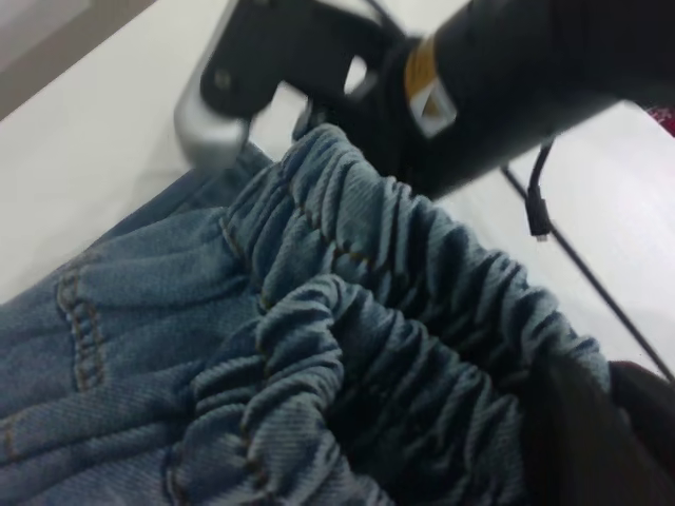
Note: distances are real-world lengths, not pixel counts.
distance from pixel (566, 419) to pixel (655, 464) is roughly 0.5 inches
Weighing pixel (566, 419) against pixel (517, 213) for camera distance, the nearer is pixel (566, 419).
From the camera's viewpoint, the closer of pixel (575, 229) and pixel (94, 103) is pixel (94, 103).
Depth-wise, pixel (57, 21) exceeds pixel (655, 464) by 12.2 inches.
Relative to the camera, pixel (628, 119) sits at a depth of 22.6 inches.
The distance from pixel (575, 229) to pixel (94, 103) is 13.8 inches.
